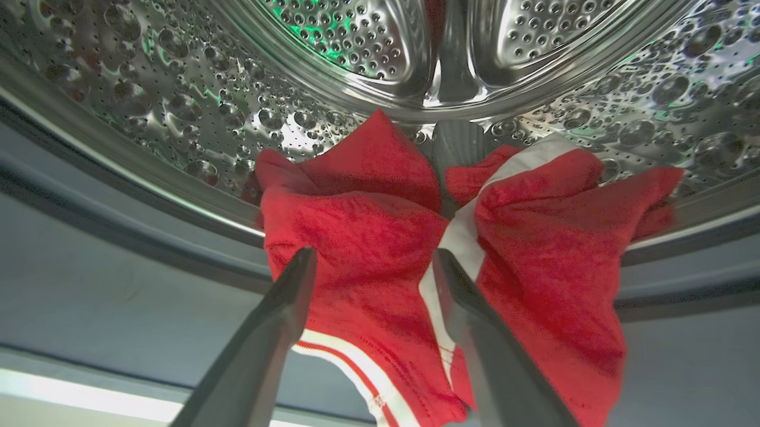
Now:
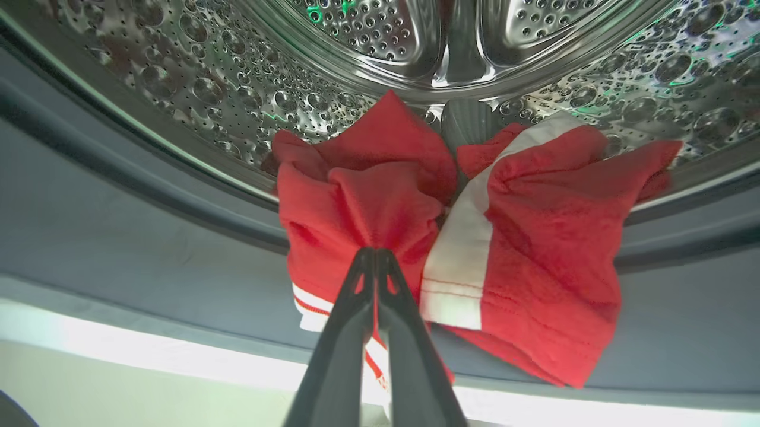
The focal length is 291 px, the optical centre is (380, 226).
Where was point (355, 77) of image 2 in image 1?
[345, 96]
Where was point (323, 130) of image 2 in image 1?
[309, 149]
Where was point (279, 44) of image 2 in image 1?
[266, 61]
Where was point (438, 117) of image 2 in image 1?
[429, 137]
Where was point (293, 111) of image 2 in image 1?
[278, 129]
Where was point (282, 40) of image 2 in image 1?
[270, 57]
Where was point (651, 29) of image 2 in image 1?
[646, 51]
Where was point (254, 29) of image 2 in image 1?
[241, 47]
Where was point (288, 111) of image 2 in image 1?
[273, 129]
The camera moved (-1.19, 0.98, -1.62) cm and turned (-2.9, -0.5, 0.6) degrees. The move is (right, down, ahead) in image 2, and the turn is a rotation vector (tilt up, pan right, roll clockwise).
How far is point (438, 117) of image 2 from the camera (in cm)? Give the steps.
Same point in image 1: (429, 137)
Lens distortion: small
With the camera's turn undone = (429, 137) rotated by (2.9, 0.5, -0.6) degrees = (431, 120)
Shift in x = 431 - 438 = -7 px, too small to triangulate
Depth: about 37.1 cm
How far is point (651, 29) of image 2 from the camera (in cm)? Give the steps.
Same point in image 1: (646, 51)
Lens distortion: too large to triangulate
Depth: about 25.1 cm
